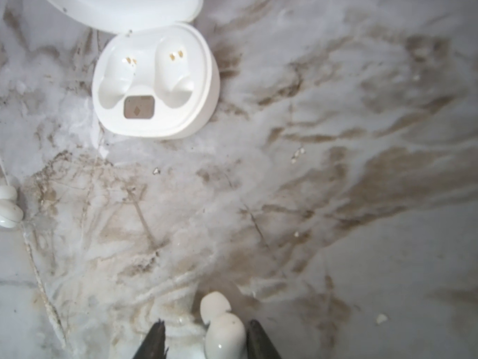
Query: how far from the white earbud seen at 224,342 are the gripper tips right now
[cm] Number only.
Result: 0.9
